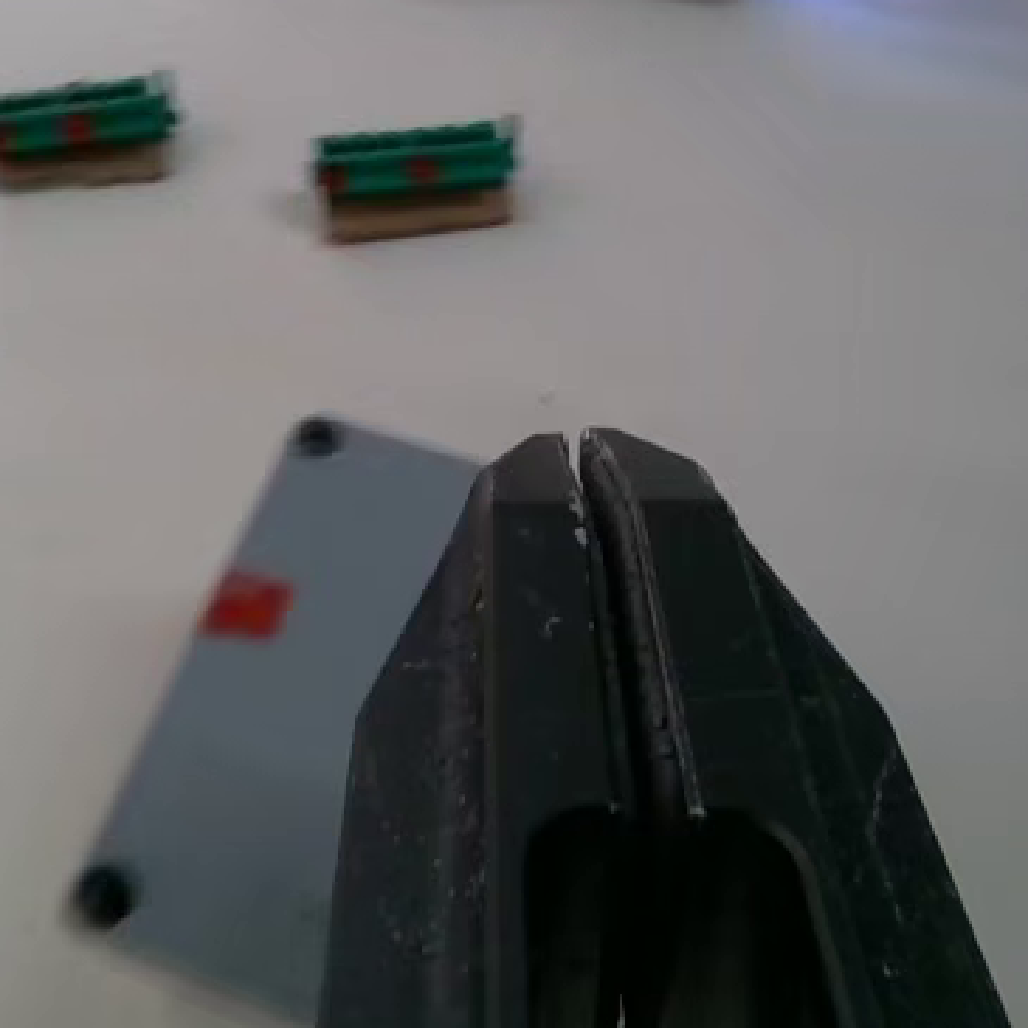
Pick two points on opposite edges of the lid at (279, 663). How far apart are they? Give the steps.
Actual size: about 7.6 cm
Endpoints: (187, 974), (350, 426)
Size in the image = sqrt((350 - 187)^2 + (974 - 426)^2) = 572 px
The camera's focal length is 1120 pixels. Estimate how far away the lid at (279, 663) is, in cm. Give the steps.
Distance = focal length * actual size / size in the image = 1120 * 7.6 / 572 = 14.9 cm
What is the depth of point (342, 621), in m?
0.15
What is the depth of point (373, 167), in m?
0.26
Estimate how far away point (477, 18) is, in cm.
31.1
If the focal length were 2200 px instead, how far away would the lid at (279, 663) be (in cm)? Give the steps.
Distance = focal length * actual size / size in the image = 2200 * 7.6 / 572 = 29.2 cm
